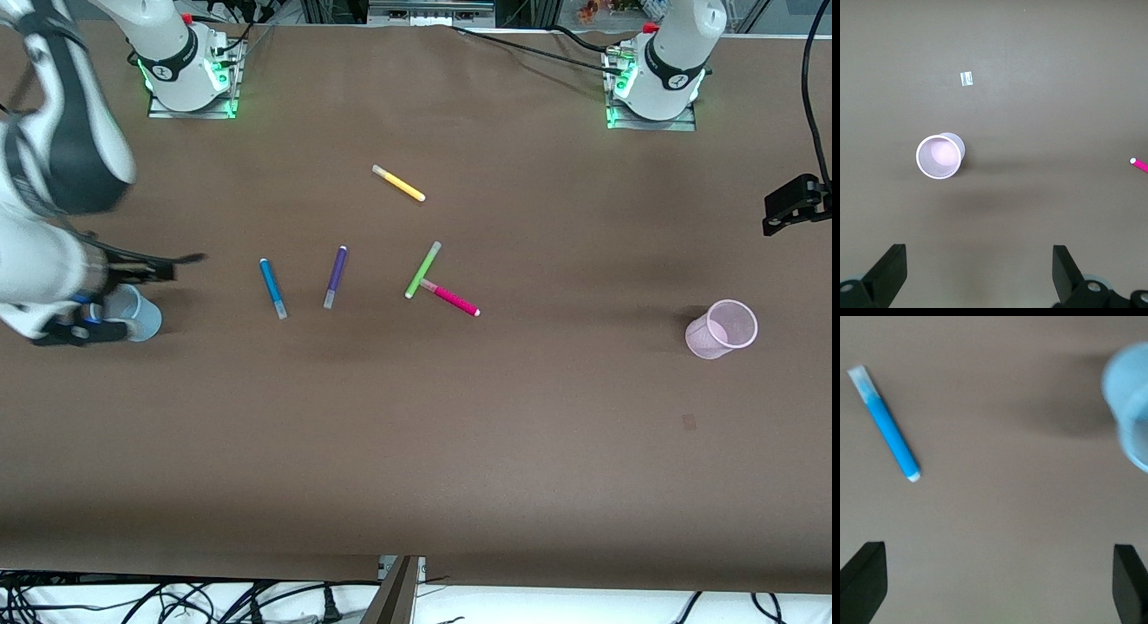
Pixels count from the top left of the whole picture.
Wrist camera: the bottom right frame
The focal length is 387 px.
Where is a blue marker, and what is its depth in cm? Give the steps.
Position in the image: (886, 424)
Endpoints: (854, 367), (917, 480)
Size in pixels = sqrt((917 - 854)^2 + (480 - 367)^2) = 129 px
Real size: about 13.5 cm
Depth = focal length * real size / size in pixels = 387 * 13.5 / 129 = 40.5 cm
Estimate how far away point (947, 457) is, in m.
0.41
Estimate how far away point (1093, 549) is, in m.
0.48
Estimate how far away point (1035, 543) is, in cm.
47.3
